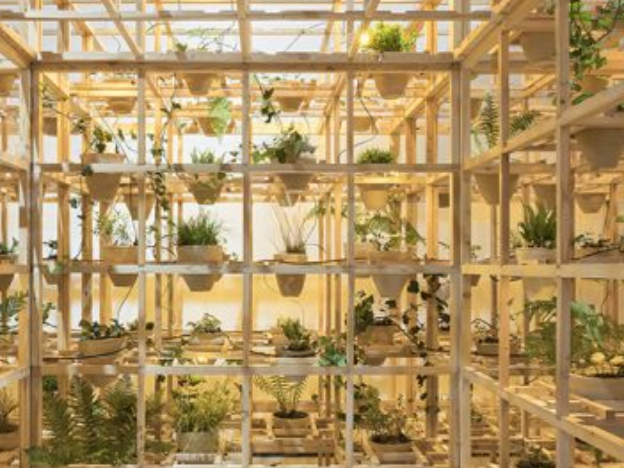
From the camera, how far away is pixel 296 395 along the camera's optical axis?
5503 mm

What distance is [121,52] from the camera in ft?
13.9

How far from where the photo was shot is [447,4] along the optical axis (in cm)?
554

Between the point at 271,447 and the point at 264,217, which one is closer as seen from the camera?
the point at 271,447

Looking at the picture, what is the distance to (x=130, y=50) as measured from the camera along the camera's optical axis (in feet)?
13.9

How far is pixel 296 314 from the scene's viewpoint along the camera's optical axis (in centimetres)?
975

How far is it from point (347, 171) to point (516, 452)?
7.13 feet

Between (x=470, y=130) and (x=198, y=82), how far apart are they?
1661 millimetres

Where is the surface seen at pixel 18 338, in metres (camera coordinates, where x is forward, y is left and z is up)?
(4.01, 1.73, -0.62)

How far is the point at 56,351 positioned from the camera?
468 cm

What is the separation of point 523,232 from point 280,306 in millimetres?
6759

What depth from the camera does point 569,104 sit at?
2905mm

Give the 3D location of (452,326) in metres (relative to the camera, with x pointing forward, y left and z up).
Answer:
(4.32, -0.81, -0.56)

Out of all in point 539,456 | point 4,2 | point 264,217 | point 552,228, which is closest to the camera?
point 552,228

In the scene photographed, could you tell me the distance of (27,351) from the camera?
398 cm

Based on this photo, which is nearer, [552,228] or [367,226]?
[552,228]

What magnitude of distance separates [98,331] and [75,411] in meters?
0.56

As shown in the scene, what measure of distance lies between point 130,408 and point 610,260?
2836 millimetres

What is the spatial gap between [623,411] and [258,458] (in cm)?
284

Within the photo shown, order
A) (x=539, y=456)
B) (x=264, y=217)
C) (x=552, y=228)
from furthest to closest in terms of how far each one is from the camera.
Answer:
(x=264, y=217), (x=539, y=456), (x=552, y=228)

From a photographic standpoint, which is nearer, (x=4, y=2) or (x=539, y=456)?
(x=539, y=456)

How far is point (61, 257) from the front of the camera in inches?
171

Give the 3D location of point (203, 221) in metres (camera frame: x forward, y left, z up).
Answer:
(4.32, 0.67, 0.07)
